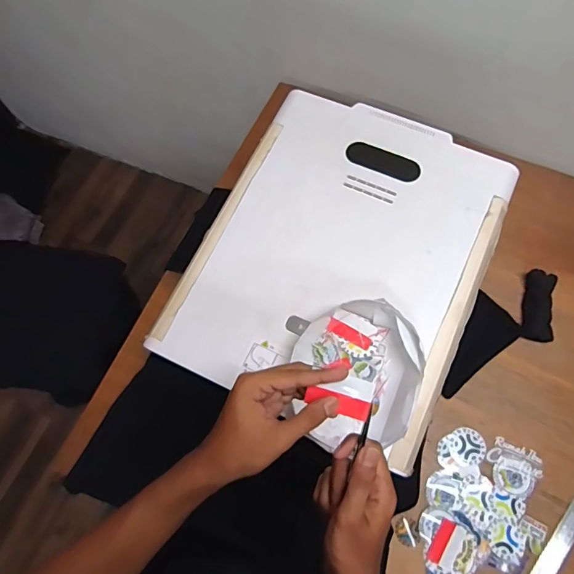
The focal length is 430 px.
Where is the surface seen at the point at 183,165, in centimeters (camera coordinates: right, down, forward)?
(-45.5, -53.3, 191.2)

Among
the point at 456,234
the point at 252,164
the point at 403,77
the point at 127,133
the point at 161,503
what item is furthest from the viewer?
the point at 127,133

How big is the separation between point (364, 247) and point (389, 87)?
0.64 m

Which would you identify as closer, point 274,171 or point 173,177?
point 274,171

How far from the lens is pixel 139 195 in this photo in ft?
6.11

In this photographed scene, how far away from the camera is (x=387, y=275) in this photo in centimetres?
63.3

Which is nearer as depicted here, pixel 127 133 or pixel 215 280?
pixel 215 280

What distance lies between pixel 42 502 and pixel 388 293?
140.2cm

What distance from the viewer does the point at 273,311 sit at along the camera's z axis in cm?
62.9

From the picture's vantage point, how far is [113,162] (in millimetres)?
1943

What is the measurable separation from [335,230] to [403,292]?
138 millimetres

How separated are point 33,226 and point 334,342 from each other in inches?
64.92

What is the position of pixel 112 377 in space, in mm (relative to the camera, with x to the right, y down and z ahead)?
(-309, 161, 768)

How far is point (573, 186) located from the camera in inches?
35.74

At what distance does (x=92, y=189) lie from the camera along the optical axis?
1881mm

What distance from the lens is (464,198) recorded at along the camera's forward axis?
0.67m

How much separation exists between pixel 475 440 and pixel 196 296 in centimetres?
50.9

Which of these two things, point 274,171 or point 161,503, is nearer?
point 161,503

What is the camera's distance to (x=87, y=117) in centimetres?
186.6

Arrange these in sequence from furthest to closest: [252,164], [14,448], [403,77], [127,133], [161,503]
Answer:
[127,133]
[14,448]
[403,77]
[252,164]
[161,503]

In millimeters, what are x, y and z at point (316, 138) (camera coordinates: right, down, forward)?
(48, -247, 719)

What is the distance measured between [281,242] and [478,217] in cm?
30.1

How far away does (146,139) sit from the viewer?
6.103ft
